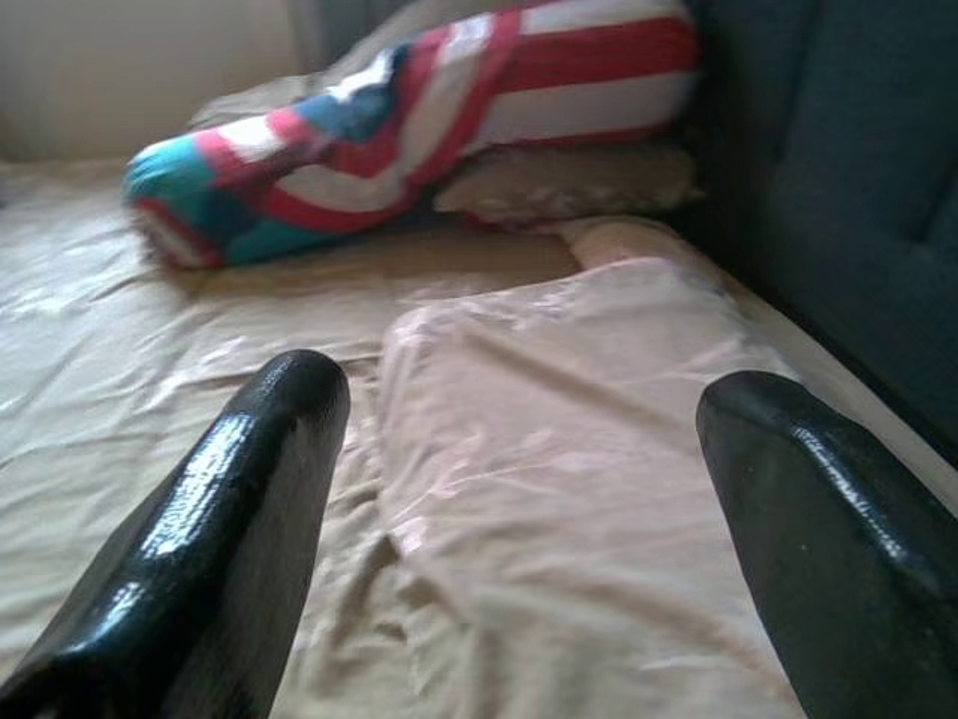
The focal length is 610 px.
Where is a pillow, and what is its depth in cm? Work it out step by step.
Position in the image: (514, 186)
Endpoints: (443, 189), (693, 180)
Size in pixels = √((693 - 443)² + (189 - 180)²) = 250 px
Real size ≈ 38.8 cm
Distance from the camera = focal length · real size / size in pixels = 610 · 38.8 / 250 = 94.7 cm
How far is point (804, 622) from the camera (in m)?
0.08
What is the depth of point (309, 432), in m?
0.08
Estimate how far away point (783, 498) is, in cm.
7.8
